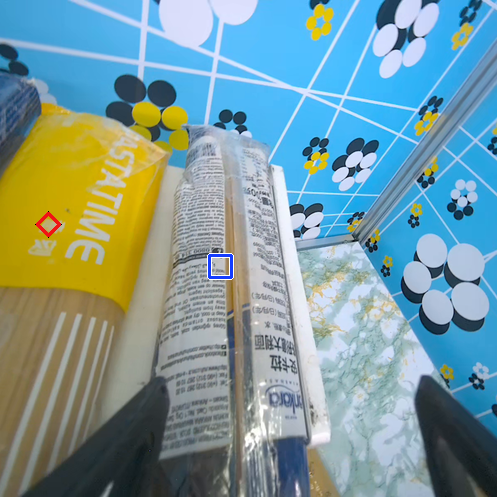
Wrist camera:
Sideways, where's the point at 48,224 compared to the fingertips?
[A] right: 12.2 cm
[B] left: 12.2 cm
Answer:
B
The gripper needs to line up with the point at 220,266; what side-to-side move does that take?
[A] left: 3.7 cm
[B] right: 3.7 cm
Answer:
A
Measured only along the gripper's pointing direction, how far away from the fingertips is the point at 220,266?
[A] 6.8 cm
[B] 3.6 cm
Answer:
A
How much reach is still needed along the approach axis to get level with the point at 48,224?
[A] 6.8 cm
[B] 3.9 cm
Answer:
A
